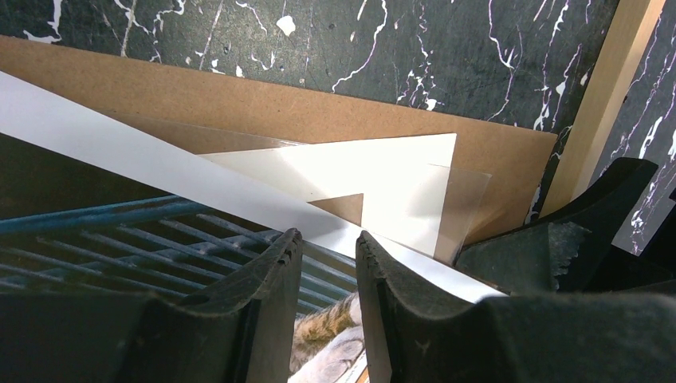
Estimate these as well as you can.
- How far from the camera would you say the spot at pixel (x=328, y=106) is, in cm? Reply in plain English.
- Roughly 13.5 cm from the viewpoint.
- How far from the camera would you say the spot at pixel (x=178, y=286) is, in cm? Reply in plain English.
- Roughly 13.3 cm from the viewpoint.
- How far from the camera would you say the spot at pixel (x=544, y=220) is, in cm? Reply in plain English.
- Roughly 20.2 cm from the viewpoint.
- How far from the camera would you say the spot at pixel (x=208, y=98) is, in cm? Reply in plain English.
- Roughly 11.5 cm from the viewpoint.
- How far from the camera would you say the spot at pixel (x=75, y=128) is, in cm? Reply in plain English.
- Roughly 9.9 cm from the viewpoint.
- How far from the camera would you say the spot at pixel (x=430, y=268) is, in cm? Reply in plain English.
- Roughly 19.5 cm from the viewpoint.
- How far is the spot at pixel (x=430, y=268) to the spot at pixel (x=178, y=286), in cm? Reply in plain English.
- Estimated: 13.1 cm.
